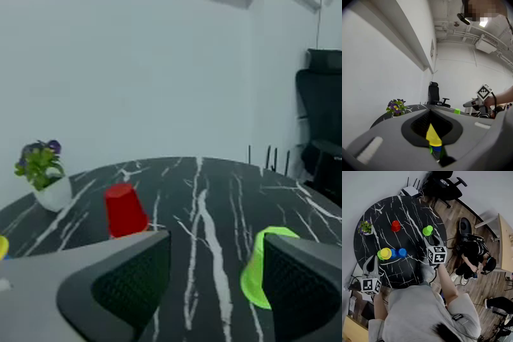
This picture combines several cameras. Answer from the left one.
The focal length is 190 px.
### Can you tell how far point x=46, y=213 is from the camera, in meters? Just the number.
0.43

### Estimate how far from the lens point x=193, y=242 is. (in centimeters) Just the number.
30

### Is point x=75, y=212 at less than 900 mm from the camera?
Yes.

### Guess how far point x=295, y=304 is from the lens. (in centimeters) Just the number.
7

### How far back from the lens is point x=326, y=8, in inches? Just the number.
29

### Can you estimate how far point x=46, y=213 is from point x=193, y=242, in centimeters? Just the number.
34

